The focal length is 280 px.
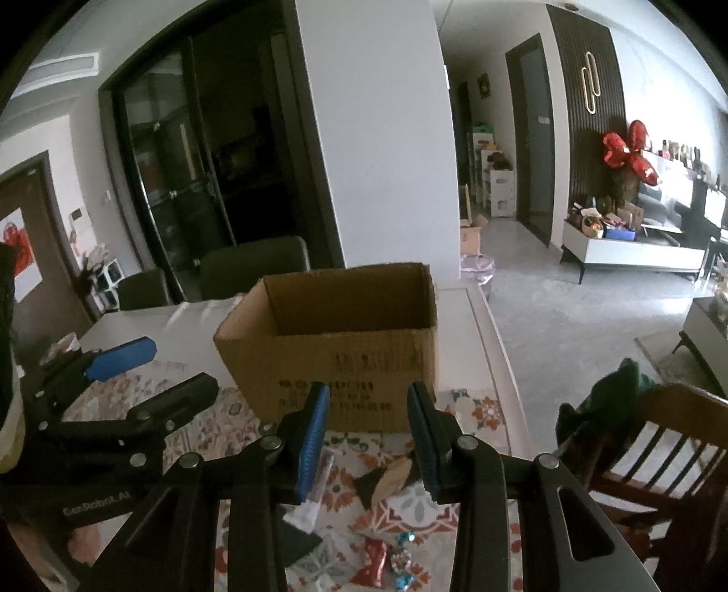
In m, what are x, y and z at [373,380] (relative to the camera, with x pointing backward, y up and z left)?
(-0.261, -0.063, -0.004)

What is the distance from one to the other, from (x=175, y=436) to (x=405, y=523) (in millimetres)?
361

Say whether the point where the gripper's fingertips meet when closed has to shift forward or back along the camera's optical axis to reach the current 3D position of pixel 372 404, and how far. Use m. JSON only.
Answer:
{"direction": "forward", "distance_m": 0.154}

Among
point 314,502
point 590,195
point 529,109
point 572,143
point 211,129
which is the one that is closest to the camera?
point 314,502

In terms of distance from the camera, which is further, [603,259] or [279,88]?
[603,259]

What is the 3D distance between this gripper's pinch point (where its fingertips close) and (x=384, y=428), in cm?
20.7

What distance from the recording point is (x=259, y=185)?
139.0 cm

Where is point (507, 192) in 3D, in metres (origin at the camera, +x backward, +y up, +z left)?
(-2.828, 1.443, -1.647)

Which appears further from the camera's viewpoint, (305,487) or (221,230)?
(221,230)

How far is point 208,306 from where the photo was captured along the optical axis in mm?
665

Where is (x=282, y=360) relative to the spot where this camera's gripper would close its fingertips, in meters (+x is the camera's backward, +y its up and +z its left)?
(-0.134, -0.010, 0.086)

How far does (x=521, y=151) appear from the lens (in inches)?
96.15

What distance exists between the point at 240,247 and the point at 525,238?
2.672 metres

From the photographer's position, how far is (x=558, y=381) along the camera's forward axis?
3.664 feet

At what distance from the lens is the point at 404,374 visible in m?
0.252

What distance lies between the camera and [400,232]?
1.312 metres

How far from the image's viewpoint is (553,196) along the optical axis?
1.934 metres

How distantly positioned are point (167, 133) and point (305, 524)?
77.71 inches

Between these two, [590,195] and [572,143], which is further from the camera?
[590,195]

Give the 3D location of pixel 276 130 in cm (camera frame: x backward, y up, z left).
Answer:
(-120.8, 97.7, 49.3)

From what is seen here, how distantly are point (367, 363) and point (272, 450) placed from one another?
184mm

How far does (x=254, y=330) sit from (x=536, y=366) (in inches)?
53.00

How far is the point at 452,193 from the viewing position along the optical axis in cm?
117.1

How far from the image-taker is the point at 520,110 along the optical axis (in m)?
2.145

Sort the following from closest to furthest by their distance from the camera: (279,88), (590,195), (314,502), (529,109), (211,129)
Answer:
(314,502), (279,88), (211,129), (590,195), (529,109)

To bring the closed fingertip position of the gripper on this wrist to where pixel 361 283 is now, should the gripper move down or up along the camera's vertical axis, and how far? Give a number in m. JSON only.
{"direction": "up", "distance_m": 0.077}

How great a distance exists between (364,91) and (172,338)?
1.168 metres
